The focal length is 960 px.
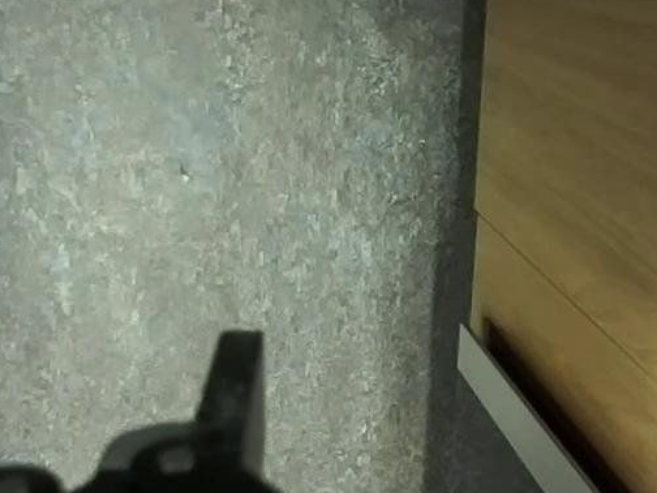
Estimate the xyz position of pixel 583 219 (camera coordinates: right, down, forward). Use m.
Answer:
(0.167, -0.018, 0.628)

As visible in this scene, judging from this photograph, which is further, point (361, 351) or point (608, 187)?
point (361, 351)

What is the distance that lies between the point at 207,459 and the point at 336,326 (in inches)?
33.96

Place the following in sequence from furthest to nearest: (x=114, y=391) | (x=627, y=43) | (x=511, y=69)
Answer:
(x=114, y=391) → (x=511, y=69) → (x=627, y=43)

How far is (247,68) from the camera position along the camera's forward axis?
87.1cm

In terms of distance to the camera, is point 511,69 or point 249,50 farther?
point 249,50

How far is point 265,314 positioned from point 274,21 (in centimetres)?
28.8

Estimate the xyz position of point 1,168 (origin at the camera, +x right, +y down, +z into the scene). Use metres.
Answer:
(-0.294, -0.070, 0.860)

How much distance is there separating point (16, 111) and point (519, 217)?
44.8 centimetres

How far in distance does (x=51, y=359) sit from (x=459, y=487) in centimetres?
47.1

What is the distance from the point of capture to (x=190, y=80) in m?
0.865

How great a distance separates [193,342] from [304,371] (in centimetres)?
12.0

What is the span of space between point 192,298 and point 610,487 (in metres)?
0.467

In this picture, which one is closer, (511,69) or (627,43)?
(627,43)

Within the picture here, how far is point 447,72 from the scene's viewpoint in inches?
35.66

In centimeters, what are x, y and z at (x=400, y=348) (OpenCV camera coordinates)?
(7.6, 10.7, 100.0)

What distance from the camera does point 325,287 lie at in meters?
0.959

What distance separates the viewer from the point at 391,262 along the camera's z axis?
96.4cm

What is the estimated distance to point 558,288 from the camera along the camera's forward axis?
26.47 inches

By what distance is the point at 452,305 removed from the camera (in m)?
0.993

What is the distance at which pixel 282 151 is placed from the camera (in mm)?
903

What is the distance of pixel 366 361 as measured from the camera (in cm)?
99.8

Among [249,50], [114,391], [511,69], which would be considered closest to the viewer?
[511,69]
